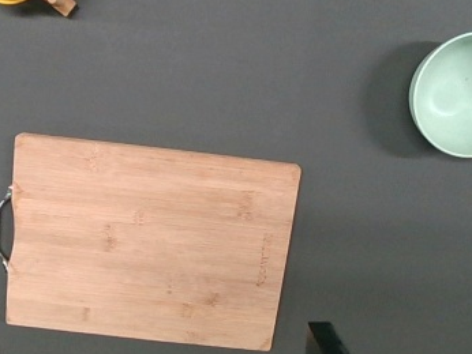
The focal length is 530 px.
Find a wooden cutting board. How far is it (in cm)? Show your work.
Location: (157, 244)
Edges: (15, 228), (285, 258)
Size in the image = √((285 - 15)² + (258 - 228)²) = 272 px
Physical size ≈ 32.4 cm
Depth = focal length · physical size / size in the image = 530 · 32.4 / 272 = 63.1 cm
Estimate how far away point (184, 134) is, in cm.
61.7
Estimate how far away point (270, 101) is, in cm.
61.2
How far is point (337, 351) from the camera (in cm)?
12.9
